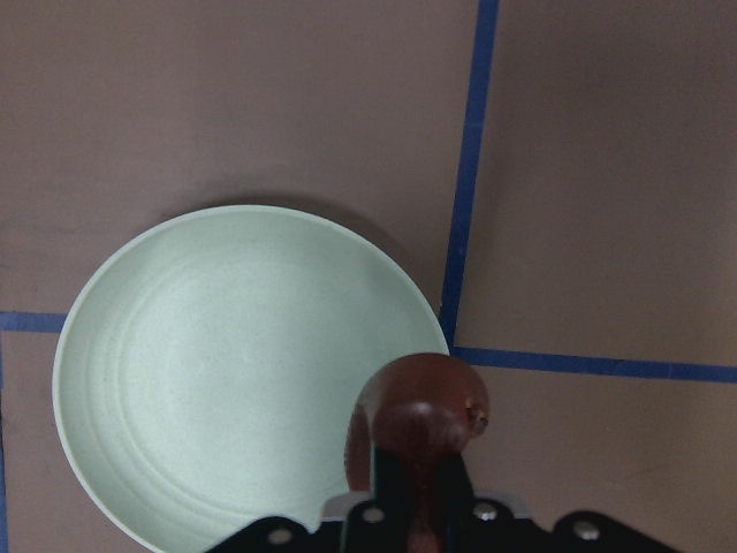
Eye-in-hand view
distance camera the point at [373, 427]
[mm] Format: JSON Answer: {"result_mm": 147}
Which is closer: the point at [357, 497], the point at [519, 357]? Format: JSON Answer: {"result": "point at [357, 497]"}
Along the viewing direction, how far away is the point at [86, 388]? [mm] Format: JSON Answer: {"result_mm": 276}
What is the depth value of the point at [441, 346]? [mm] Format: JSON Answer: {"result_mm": 265}
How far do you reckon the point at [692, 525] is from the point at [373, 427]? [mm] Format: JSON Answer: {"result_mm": 286}
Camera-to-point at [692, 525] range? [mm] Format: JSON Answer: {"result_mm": 324}
